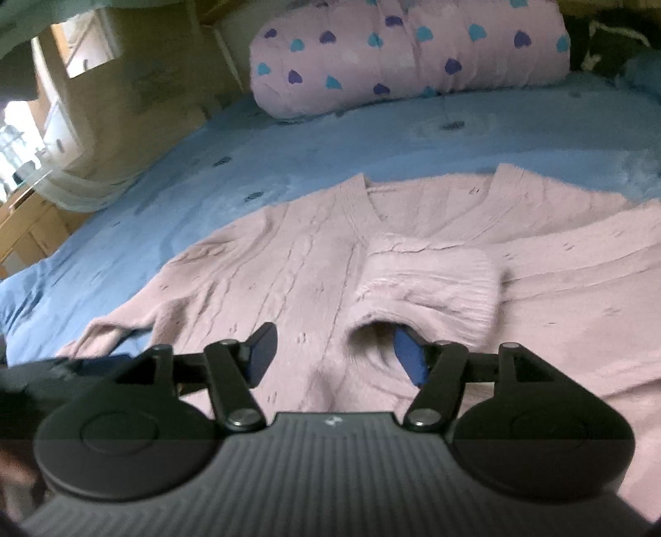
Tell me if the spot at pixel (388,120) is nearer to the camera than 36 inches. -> yes
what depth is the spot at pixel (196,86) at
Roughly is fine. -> ~47 inches
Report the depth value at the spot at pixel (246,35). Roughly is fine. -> ~47 inches
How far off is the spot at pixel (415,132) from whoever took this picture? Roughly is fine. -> ~20 inches
